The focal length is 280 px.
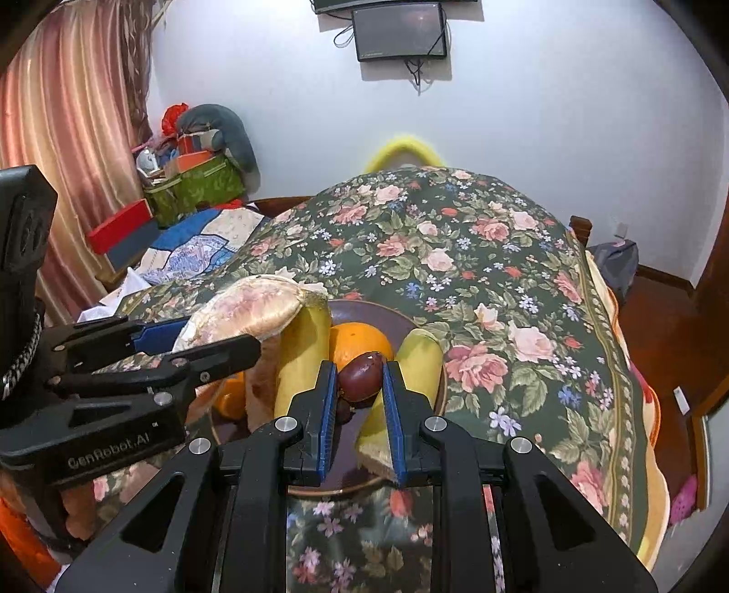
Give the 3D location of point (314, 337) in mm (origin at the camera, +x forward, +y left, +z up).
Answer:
(170, 25, -21)

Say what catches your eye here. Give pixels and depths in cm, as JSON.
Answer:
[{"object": "plate", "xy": [387, 315], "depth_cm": 26.6}, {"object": "small dark red fruit", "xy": [360, 377], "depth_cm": 11.0}]

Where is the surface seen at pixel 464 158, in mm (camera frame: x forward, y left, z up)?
(1140, -513, 683)

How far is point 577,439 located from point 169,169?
1793 mm

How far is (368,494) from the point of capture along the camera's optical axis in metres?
0.153

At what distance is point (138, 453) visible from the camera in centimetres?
5.8

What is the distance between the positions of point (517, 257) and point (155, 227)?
1.202 metres

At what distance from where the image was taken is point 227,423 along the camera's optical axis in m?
0.191

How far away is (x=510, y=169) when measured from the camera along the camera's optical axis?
42.91 inches

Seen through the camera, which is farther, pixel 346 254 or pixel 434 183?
pixel 434 183

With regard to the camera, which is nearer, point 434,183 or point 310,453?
point 310,453

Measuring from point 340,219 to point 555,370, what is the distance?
418 mm

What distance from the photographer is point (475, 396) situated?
0.198 metres

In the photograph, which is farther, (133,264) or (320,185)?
(320,185)

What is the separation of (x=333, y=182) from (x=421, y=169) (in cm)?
102.0

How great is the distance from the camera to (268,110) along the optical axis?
48.49 inches

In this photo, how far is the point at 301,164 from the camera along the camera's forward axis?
141.7 centimetres

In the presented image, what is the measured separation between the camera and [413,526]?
13.2cm
